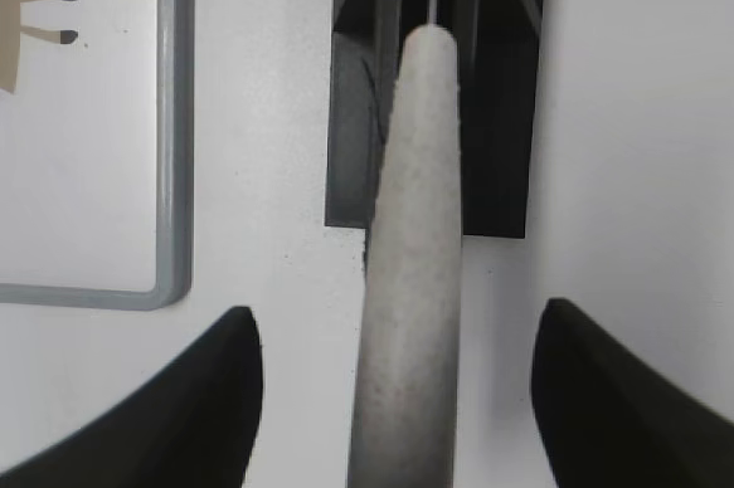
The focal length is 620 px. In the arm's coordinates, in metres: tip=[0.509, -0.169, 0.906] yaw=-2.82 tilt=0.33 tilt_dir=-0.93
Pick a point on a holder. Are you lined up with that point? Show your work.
Holder: at (504, 97)
Where the gripper would land: (399, 354)
Offset right in the image ~ 0.029 m
Offset up in the image ~ 0.060 m
Image right, in the arm's axes = (cos(yaw), sin(yaw)) = (cos(-2.82), sin(-2.82)) = (-0.949, -0.316)
Image up, in the arm's axes = (-sin(yaw), cos(yaw)) = (0.316, -0.949)
Move = offset right * image right + offset up * image up = 0.029 * (-0.949, -0.316) + 0.060 * (0.316, -0.949) = (-0.009, -0.066) m
New position = tip + move = (0.509, -0.169) + (-0.009, -0.066) = (0.500, -0.235) m
Length of the move = sqrt((-0.009)**2 + (-0.066)**2) = 0.067 m
Lined up (within 0.02 m)? 0.067 >= 0.02, so no
